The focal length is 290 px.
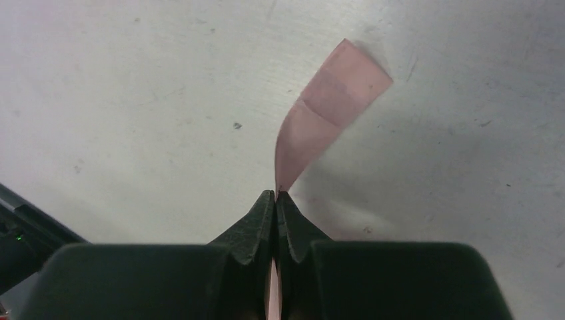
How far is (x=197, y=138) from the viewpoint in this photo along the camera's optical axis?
0.19 metres

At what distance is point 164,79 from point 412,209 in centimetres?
16.2

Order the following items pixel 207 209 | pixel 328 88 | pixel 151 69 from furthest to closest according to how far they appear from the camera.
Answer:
pixel 207 209 > pixel 151 69 > pixel 328 88

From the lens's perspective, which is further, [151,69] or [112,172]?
[112,172]

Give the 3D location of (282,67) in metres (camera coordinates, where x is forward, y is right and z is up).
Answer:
(0.143, 0.001, 0.046)

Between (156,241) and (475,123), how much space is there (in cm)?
26.3

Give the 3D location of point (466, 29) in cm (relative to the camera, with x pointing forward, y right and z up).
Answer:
(10.7, 6.9, 4.9)

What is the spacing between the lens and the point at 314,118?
14.2 cm

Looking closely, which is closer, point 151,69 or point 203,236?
point 151,69

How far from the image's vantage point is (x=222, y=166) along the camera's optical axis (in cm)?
19.0

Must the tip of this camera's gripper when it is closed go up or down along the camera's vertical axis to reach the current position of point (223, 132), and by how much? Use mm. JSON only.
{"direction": "up", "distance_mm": 35}

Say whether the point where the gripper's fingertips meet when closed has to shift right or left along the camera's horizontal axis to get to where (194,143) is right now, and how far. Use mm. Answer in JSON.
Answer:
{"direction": "left", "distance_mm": 54}

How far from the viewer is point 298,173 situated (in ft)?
0.51

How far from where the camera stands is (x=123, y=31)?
0.587 feet

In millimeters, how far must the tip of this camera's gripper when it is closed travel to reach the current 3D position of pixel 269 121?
41

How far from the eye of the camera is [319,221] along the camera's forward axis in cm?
17.4

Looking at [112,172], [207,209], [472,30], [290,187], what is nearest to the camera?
[472,30]

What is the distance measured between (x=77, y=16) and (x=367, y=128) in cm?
20.1

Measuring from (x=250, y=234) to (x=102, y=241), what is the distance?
0.31 metres

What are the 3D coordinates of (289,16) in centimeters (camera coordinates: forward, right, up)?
(13.2, 0.4, 6.6)

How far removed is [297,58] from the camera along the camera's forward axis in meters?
0.14

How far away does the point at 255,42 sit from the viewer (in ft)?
0.47

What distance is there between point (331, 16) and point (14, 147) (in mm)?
374

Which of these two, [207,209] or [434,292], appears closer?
[434,292]

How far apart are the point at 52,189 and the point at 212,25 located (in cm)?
29.4

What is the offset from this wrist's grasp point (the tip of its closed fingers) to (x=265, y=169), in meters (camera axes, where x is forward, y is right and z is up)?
(0.026, -0.006, 0.012)

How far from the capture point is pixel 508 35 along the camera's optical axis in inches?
4.02
